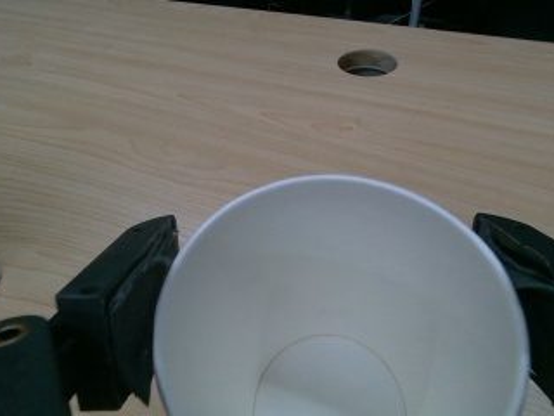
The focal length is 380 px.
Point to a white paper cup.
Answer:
(340, 330)

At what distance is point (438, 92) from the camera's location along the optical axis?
0.901 ft

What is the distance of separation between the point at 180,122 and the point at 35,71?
178 millimetres

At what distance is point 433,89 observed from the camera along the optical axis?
0.28 meters

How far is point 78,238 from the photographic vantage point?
0.20 meters

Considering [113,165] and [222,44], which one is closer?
[113,165]

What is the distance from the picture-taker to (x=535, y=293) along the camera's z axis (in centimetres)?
6.7

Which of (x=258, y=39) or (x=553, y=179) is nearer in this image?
(x=553, y=179)

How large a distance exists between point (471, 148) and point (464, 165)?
1.8 centimetres

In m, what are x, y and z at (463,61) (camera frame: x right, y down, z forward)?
(0.154, -0.121, 0.304)

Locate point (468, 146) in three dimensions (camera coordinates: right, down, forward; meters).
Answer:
(0.120, -0.039, 0.231)

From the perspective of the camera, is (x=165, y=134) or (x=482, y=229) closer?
(x=482, y=229)

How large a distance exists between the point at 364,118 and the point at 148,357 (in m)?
0.22

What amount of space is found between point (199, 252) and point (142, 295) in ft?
0.04

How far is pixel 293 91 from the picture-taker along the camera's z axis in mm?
290

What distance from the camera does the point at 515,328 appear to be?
0.208 feet

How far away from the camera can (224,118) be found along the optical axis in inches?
10.65

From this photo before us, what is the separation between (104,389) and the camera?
64 millimetres
